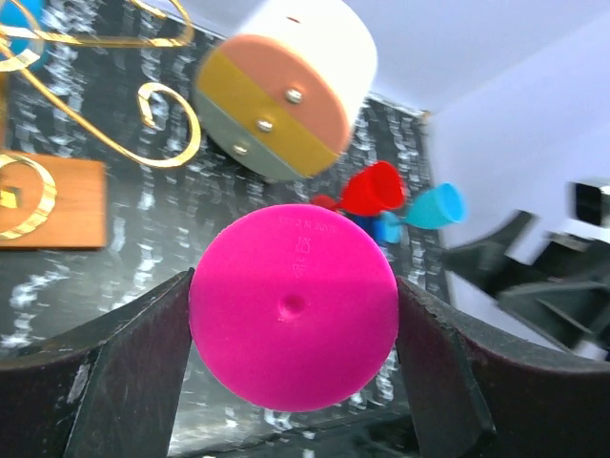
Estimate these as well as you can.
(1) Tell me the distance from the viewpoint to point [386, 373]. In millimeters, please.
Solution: Roughly 717 millimeters
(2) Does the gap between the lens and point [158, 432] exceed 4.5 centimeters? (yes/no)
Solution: Yes
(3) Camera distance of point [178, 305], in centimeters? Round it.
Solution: Roughly 12 centimeters
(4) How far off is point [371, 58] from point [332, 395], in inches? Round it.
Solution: Roughly 22 inches
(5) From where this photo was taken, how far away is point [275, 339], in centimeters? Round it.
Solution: Roughly 13 centimeters
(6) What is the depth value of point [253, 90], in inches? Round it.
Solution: Roughly 20 inches
